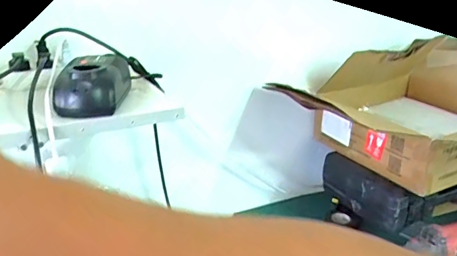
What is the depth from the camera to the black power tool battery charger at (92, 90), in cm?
62.9
